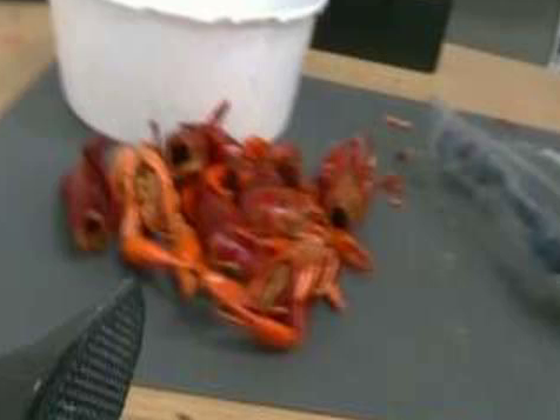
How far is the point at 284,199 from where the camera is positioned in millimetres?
366

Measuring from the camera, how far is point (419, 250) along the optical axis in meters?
0.403

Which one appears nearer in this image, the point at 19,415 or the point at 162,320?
the point at 19,415

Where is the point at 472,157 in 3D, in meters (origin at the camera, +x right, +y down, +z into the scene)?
(0.166, -0.034, 0.479)

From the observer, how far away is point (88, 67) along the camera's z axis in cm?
43.1

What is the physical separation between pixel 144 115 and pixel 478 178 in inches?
10.70

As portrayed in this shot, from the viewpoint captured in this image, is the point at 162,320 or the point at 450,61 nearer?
the point at 162,320

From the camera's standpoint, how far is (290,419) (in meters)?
0.274

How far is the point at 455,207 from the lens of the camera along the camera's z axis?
461 millimetres

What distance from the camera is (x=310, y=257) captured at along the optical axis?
1.061 feet

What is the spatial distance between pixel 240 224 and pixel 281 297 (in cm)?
5.0

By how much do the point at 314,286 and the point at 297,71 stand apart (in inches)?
7.61

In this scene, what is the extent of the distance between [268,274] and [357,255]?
7.4 centimetres

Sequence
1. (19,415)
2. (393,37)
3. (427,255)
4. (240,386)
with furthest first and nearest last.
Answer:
(393,37) > (427,255) > (240,386) > (19,415)

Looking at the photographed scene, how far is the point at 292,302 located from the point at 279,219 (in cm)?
5.8

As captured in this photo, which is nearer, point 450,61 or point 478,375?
point 478,375

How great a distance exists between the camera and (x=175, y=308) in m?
0.318

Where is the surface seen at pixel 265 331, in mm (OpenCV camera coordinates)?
(-7, 47, 296)

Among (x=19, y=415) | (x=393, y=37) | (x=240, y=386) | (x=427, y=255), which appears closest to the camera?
(x=19, y=415)

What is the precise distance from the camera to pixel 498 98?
27.25 inches

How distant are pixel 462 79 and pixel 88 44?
1.595ft

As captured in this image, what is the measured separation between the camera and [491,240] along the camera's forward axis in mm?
426

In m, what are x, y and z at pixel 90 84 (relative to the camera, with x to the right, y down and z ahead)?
(-0.140, -0.070, 0.439)
